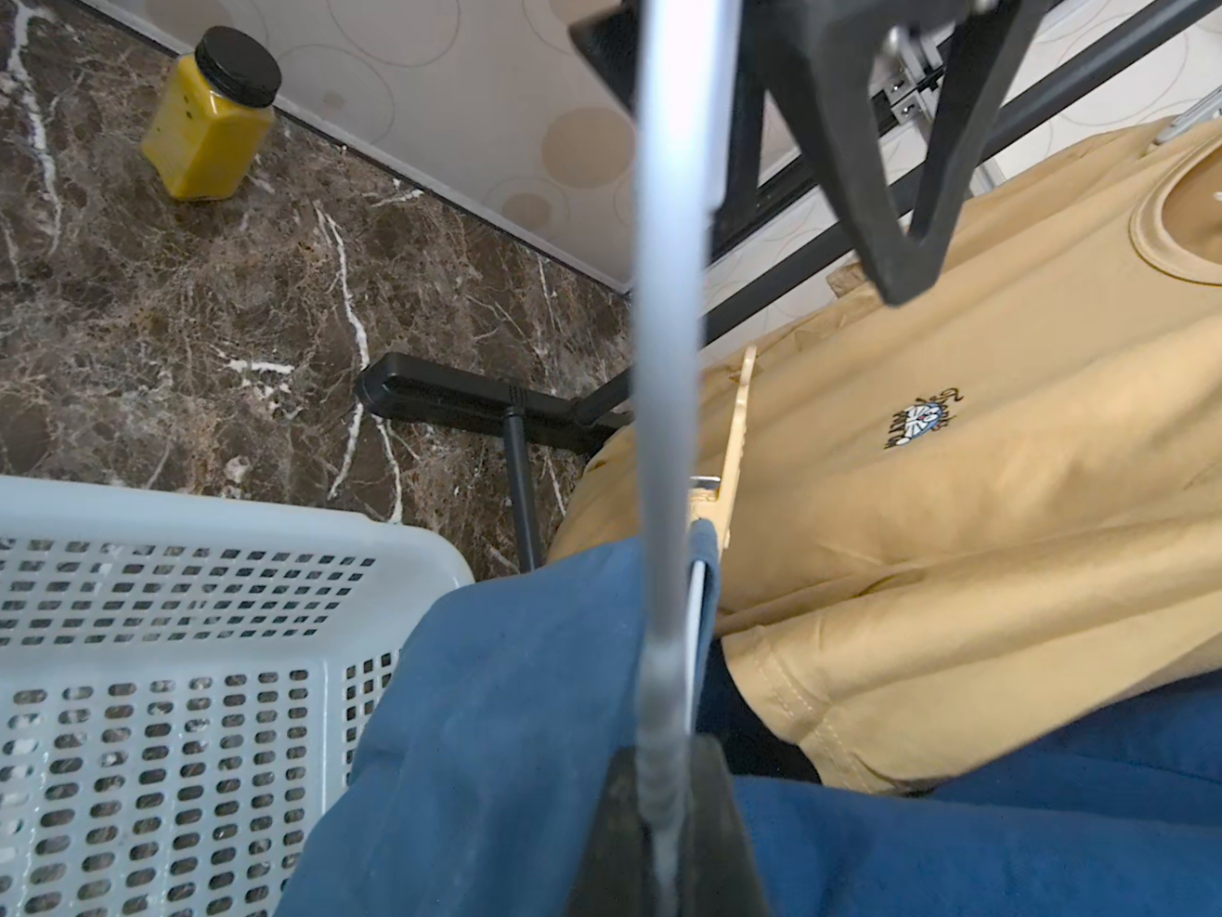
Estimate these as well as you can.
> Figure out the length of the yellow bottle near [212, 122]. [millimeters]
Approximately 112 mm
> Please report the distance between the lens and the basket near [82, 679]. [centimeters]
Approximately 28.8 cm
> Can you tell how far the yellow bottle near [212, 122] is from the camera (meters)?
Approximately 0.374 m
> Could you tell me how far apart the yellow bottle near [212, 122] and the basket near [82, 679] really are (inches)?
Approximately 11.5 in
